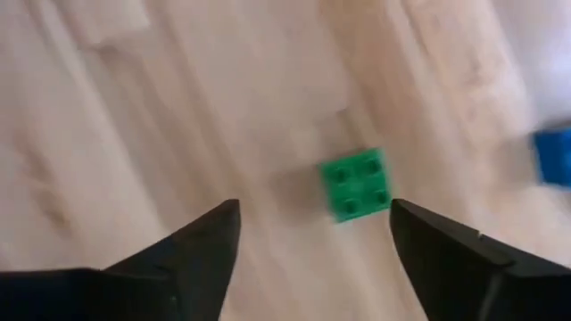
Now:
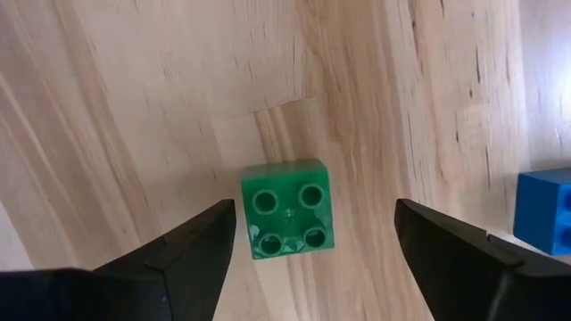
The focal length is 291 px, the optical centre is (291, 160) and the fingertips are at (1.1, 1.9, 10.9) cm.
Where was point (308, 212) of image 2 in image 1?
[371, 181]
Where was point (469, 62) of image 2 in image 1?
[466, 59]
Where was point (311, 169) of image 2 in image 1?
[367, 153]
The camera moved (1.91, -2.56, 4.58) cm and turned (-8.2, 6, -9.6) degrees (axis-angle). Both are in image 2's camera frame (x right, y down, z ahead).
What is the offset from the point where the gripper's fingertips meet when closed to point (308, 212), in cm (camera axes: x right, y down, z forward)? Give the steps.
Same point in image 1: (371, 181)
Lens distortion: small
Without the rotation = (371, 181) rotated by (8.2, -6, 9.6) degrees = (338, 150)
Shift in y = 150 - 212 = -62 px
Pixels from centre = 150 - 160 = -10 px
Depth = (focal length * move down - pixels from centre * move ahead) / shift = (291 * (-2.56) - (-10) * 4.58) / (-62) = (-744.96 - (-45.8)) / (-62) = -699.16 / (-62) = 11.3 cm
Right of the camera = (x - centre x) * depth / focal length = (308 - 291) * 11.3 / 291 = 0.7 cm
Down from the camera = (y - centre y) * depth / focal length = (212 - 160) * 11.3 / 291 = 2.0 cm
From the fingertips = (right, down, depth) - fingertips = (0.7, 2.0, 11.3) - (1.1, 1.9, 10.9) = (-0.4, 0.1, 0.4) cm
Between the fingers? yes
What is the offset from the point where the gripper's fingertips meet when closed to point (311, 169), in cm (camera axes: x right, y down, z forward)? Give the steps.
Same point in image 1: (367, 153)
Lens distortion: small
Without the rotation = (367, 153) rotated by (8.2, -6, 9.6) degrees = (339, 122)
Shift in y = 122 - 169 = -47 px
Pixels from centre = 122 - 160 = -38 px
Depth = (focal length * move down - pixels from centre * move ahead) / shift = (291 * (-2.56) - (-38) * 4.58) / (-47) = (-744.96 - (-174.04)) / (-47) = -570.92 / (-47) = 12.1 cm
Right of the camera = (x - centre x) * depth / focal length = (311 - 291) * 12.1 / 291 = 0.8 cm
Down from the camera = (y - centre y) * depth / focal length = (169 - 160) * 12.1 / 291 = 0.4 cm
From the fingertips = (right, down, depth) - fingertips = (0.8, 0.4, 12.1) - (1.1, 1.9, 10.9) = (-0.3, -1.5, 1.2) cm
Between the fingers? no
